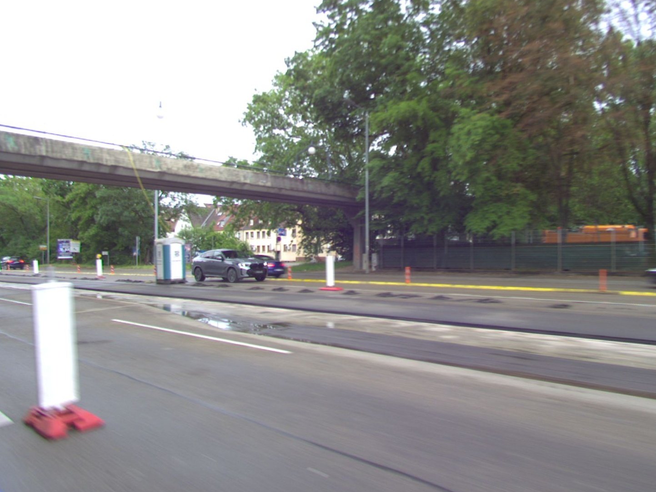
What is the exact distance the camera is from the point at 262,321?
33.3ft

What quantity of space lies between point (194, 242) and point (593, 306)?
71.2 meters

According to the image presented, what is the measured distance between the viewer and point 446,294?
46.6 ft

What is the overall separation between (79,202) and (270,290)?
170 ft

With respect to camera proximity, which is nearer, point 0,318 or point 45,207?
point 0,318

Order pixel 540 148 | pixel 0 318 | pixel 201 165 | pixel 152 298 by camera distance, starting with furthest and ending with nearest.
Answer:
pixel 540 148 > pixel 201 165 > pixel 152 298 > pixel 0 318

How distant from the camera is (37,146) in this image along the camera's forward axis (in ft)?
54.8

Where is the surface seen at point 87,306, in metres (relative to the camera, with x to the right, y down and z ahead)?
(-7.32, 1.80, 13.94)

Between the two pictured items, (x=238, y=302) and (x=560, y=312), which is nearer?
(x=560, y=312)

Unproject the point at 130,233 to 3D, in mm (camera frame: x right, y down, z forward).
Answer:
(-26123, -1536, 60546)

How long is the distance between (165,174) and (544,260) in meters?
20.0

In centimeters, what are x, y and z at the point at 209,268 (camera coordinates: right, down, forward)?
(-614, 112, 2372)

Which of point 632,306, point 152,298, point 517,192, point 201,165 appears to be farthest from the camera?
point 517,192

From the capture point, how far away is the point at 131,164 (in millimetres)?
19258

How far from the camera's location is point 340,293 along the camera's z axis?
51.2 ft

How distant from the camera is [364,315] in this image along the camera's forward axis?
10610 millimetres

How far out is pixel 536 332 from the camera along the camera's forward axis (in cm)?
792

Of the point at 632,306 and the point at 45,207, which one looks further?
the point at 45,207

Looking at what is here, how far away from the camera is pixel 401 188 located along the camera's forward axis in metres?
26.7

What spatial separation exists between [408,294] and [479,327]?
5.63 metres

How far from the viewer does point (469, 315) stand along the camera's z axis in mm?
9752

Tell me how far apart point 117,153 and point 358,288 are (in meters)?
11.3

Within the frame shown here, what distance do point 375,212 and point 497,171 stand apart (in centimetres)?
767
